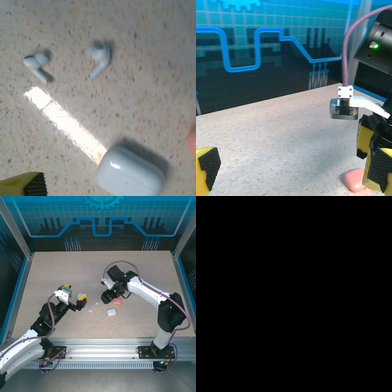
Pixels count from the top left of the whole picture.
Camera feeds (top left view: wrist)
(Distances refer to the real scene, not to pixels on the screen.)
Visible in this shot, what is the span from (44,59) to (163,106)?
0.121m

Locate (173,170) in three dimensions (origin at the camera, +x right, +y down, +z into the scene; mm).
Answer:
(70, 67, 192)

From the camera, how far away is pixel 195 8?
0.563 feet

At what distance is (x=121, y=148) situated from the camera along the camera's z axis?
0.197 metres

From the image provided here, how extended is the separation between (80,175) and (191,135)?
0.120 metres

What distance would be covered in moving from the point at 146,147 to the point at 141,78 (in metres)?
0.064

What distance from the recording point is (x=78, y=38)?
207 millimetres

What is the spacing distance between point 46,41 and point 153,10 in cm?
10.6

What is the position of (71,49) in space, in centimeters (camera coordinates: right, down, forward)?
(-2.5, -4.6, 21.1)

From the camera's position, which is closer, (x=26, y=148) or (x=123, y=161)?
(x=123, y=161)

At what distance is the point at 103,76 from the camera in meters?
0.204

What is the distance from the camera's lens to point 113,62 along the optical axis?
0.654 feet

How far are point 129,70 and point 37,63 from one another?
88mm

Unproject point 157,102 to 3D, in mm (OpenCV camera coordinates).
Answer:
(54, 4, 190)

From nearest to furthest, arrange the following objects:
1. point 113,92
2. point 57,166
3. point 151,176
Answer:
1. point 151,176
2. point 113,92
3. point 57,166

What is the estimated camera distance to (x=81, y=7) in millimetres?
203

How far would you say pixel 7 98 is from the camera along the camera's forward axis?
241 millimetres

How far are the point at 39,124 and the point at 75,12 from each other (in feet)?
0.386

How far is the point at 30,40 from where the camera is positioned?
22.4cm

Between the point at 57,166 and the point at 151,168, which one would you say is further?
the point at 57,166

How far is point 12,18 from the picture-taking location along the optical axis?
0.228 meters

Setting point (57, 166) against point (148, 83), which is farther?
point (57, 166)

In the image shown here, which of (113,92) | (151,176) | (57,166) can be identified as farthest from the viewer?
(57,166)
